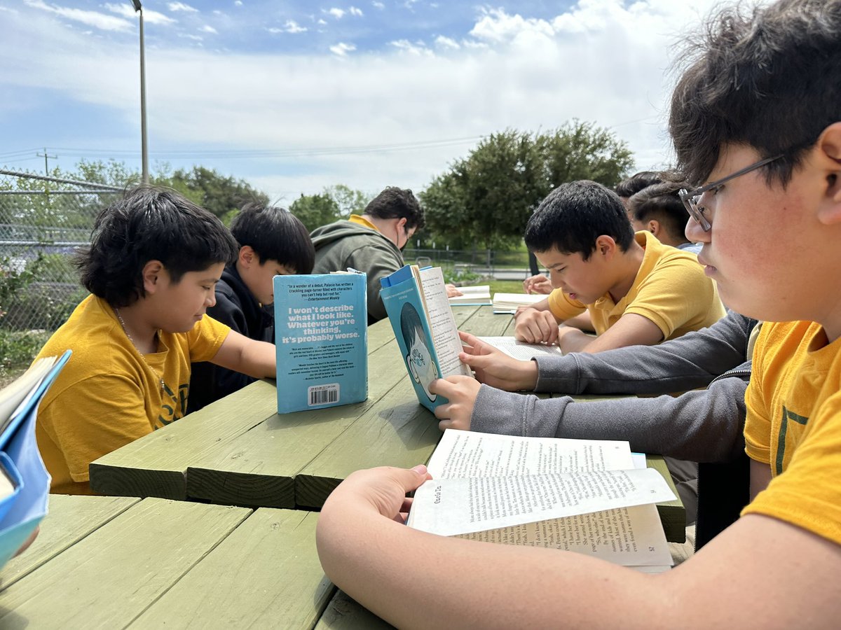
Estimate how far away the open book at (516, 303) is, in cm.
355.7
